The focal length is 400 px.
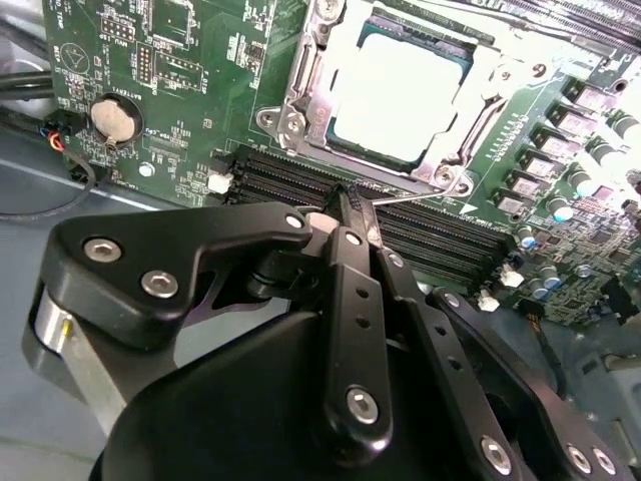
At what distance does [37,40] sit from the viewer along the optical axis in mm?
182

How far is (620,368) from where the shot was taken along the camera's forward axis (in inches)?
7.15

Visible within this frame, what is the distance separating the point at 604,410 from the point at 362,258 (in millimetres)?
150

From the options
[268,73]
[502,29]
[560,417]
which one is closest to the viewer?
[560,417]

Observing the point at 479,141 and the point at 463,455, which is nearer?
the point at 463,455

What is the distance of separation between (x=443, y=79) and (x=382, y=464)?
0.440 ft

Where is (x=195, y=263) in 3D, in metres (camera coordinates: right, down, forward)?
(-0.026, 0.005, 0.083)

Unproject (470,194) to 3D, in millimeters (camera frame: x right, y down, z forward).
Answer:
(72, -20, 188)

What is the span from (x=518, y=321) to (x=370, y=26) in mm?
180

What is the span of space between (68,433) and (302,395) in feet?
0.320

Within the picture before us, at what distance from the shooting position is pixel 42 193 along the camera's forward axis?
7.59 inches

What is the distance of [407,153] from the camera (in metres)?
0.170

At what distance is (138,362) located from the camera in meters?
0.071

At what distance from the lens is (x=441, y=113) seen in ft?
0.518

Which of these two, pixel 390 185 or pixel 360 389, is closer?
pixel 360 389

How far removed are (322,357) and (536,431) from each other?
0.178 feet

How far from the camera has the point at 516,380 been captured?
98mm

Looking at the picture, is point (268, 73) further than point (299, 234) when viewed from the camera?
Yes

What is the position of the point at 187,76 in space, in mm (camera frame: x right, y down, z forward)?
(-56, -68, 168)

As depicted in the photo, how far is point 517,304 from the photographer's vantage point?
0.751 feet

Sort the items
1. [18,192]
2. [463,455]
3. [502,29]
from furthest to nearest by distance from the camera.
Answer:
1. [18,192]
2. [502,29]
3. [463,455]

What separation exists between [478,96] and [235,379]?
139mm

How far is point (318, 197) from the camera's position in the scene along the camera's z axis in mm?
195
